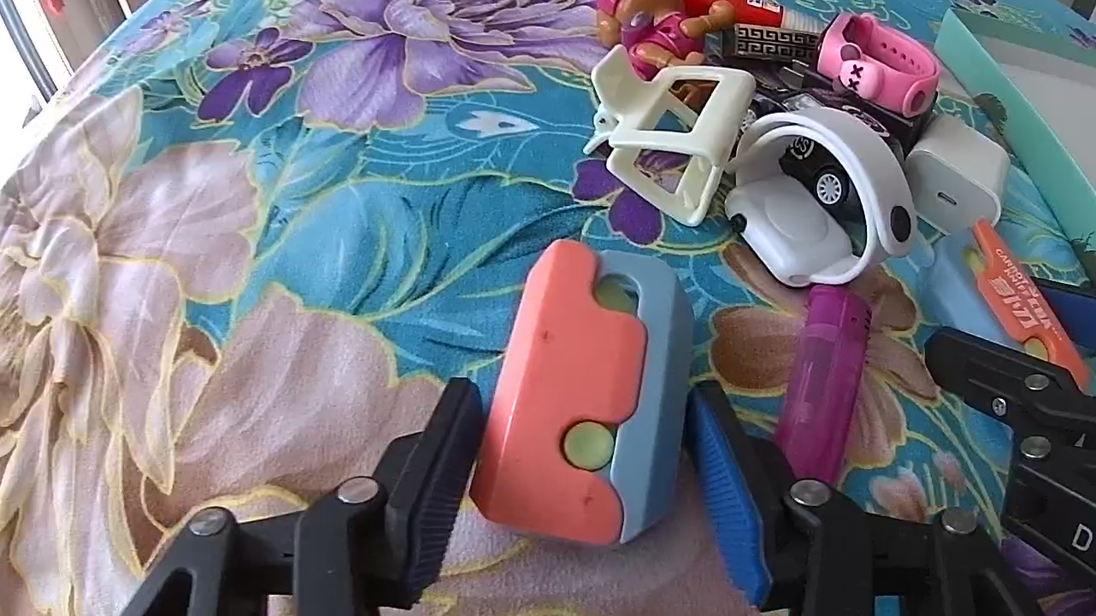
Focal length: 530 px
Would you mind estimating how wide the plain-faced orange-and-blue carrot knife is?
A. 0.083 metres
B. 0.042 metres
B
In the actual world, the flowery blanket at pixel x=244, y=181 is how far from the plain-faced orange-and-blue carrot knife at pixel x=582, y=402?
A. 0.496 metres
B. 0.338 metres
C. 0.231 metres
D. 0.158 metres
D
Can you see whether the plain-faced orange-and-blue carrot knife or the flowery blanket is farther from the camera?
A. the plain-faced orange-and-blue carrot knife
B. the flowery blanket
B
